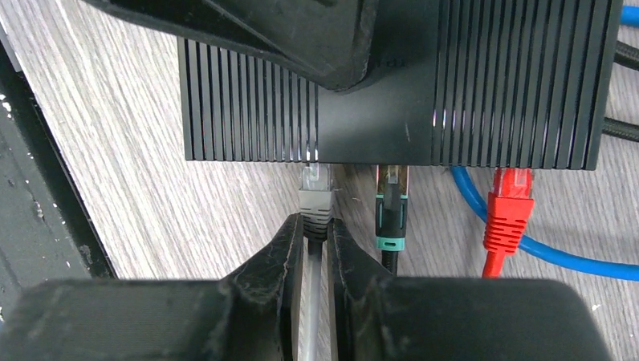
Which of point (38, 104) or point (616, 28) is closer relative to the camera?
point (616, 28)

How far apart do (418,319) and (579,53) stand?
11.2 cm

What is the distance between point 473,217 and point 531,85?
0.065 meters

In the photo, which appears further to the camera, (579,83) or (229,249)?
(229,249)

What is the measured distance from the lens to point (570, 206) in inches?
5.84

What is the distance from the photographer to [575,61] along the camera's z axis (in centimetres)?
10.4

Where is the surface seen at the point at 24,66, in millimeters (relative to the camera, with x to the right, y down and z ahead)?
(-133, -51, 156)

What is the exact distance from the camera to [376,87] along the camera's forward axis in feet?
0.370

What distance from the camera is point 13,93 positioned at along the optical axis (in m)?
0.161

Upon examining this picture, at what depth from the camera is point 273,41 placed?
0.090m

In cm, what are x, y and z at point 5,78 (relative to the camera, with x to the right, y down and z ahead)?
(-14.4, -4.7, 15.9)

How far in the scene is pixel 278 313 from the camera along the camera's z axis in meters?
0.066

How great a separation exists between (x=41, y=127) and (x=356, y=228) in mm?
156

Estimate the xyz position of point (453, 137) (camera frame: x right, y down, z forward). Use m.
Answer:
(0.044, -0.014, 0.114)

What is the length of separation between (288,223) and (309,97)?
4.8cm

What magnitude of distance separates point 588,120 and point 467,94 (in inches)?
1.47

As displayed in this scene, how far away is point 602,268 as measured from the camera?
12.9 centimetres

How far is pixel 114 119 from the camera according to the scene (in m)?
0.158

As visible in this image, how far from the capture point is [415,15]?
0.352 feet

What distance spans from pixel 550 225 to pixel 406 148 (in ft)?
0.285

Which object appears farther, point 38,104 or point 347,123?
point 38,104
